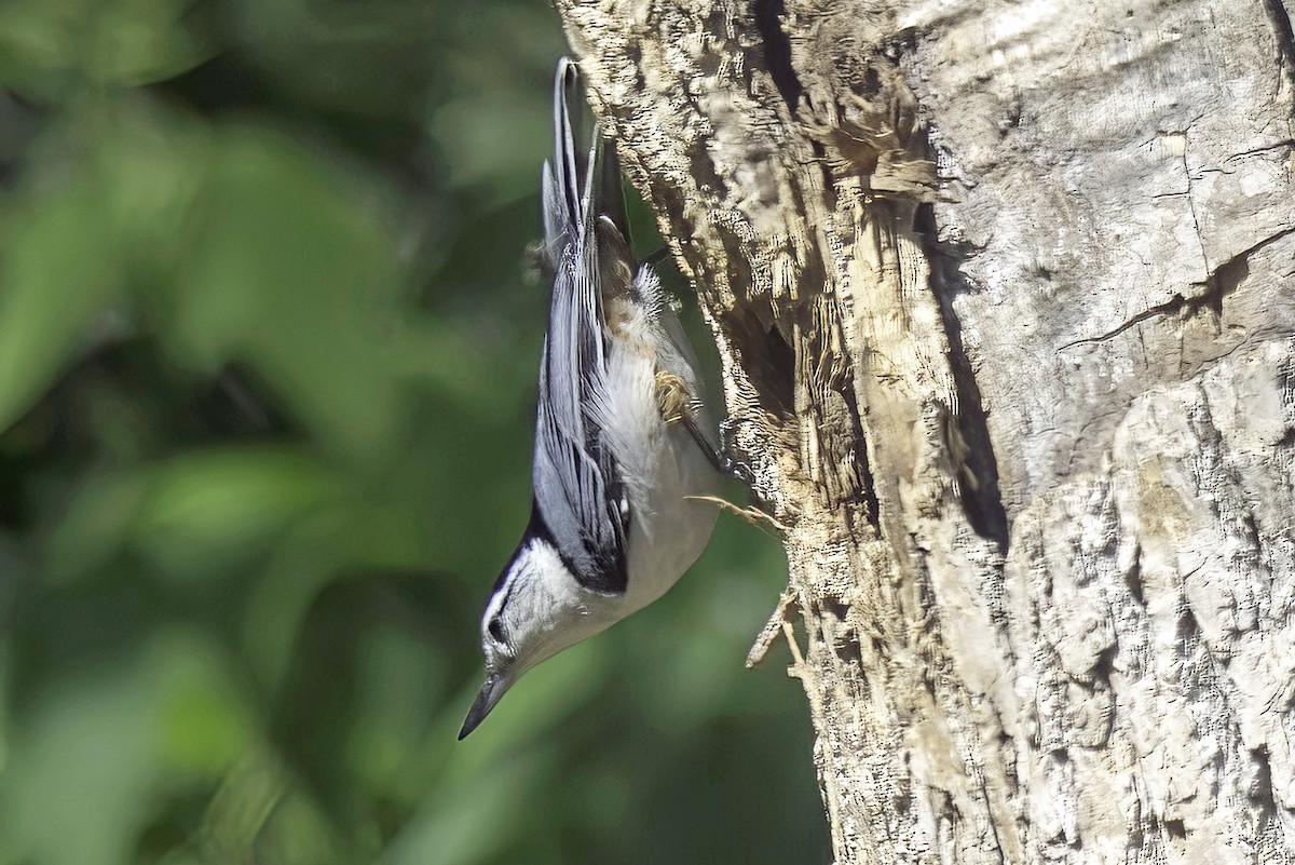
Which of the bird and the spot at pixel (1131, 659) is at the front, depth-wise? The spot at pixel (1131, 659).
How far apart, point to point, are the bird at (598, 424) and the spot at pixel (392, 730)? 10.2 cm.
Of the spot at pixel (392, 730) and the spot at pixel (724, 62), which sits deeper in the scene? The spot at pixel (392, 730).
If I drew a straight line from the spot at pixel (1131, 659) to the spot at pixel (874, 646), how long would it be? 3.6 cm.
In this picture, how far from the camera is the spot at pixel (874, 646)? 24.3 cm.
